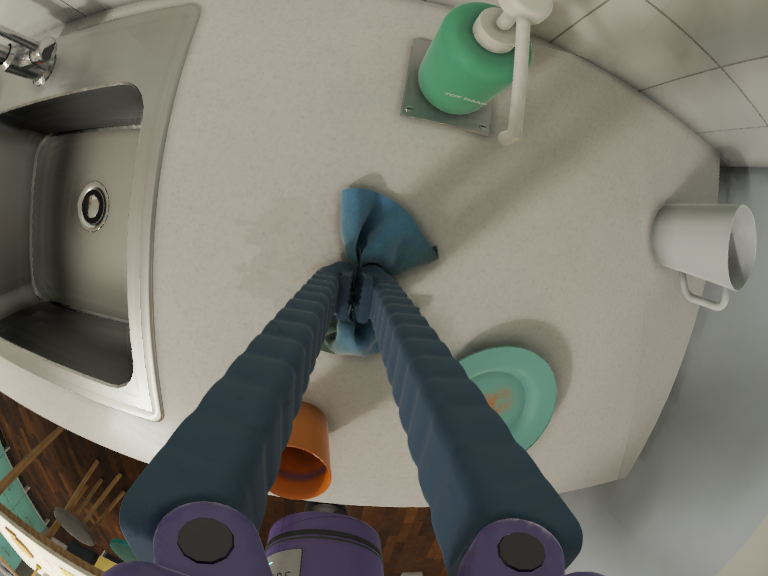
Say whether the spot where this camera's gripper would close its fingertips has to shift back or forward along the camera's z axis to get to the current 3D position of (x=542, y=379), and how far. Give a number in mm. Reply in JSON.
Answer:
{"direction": "forward", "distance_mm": 41}

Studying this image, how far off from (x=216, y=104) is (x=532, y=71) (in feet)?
1.09

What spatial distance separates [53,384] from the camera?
307mm

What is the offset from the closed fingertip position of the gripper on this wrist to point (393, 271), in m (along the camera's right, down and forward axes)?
(0.036, -0.018, 0.005)

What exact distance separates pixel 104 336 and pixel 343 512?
71.0cm

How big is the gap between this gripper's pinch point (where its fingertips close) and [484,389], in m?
0.19

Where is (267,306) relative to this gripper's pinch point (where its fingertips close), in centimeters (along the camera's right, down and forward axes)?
(-8.9, 1.6, 1.1)

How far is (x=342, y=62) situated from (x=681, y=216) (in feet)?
1.39

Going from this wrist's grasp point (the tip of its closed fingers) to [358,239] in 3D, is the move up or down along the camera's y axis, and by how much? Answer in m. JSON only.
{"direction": "up", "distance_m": 0.047}

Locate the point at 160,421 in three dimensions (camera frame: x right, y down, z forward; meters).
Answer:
(-0.287, 0.171, 0.333)

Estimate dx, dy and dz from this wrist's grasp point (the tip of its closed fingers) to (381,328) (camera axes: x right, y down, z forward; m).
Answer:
(0.025, 0.024, -0.092)

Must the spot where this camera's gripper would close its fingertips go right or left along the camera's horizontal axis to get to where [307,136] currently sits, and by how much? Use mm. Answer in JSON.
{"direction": "left", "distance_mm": 44}

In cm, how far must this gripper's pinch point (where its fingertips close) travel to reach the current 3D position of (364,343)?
5.0

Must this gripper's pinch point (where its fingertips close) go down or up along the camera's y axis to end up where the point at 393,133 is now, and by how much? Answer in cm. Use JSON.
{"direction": "up", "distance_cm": 14.7}

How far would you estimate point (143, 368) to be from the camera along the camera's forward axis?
313mm

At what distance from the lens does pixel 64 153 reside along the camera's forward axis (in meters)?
0.38

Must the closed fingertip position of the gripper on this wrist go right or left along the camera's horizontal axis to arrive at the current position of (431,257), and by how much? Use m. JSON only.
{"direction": "right", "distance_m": 0.071}

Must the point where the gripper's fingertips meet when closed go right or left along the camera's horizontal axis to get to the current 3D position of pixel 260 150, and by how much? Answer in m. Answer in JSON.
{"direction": "left", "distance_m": 0.090}

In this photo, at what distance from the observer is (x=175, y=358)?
31.6 cm

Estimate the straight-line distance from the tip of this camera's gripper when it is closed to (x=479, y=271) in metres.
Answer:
0.13
